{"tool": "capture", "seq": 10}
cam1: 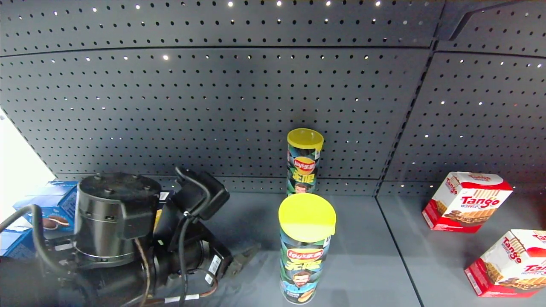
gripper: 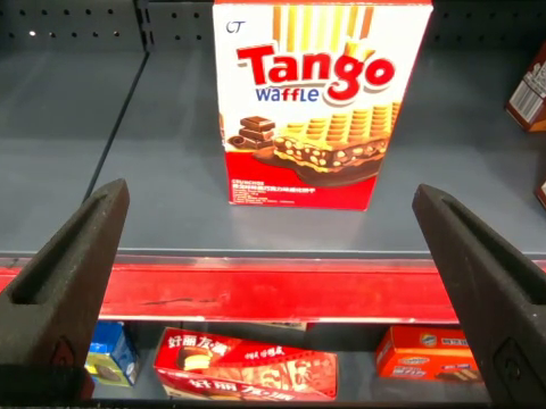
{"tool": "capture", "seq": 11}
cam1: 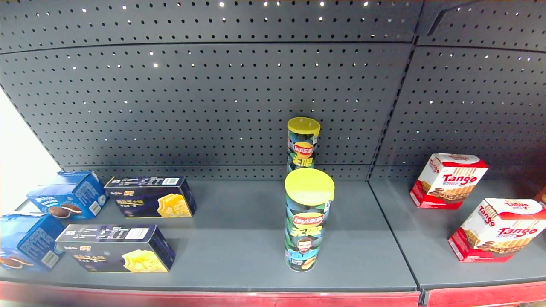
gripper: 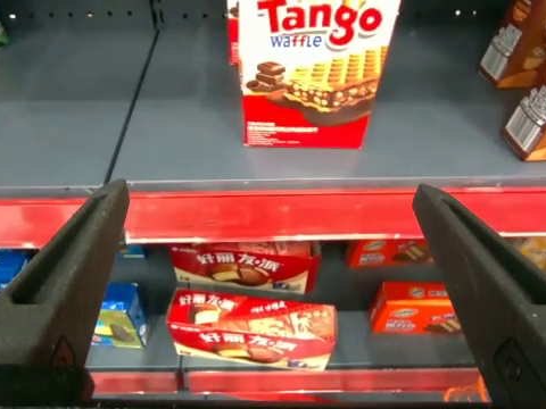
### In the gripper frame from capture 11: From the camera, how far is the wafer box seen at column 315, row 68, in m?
0.256 metres

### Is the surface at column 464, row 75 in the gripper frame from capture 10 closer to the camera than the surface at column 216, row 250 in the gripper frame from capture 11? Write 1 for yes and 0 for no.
1

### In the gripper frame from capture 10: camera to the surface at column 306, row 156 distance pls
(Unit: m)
0.226 metres

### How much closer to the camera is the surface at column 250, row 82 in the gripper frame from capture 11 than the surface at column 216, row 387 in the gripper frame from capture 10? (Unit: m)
0.217 metres

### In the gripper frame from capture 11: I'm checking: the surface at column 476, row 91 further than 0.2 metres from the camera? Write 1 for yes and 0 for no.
1

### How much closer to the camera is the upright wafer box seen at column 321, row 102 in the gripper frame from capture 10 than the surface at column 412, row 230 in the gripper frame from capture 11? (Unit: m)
0.090 metres

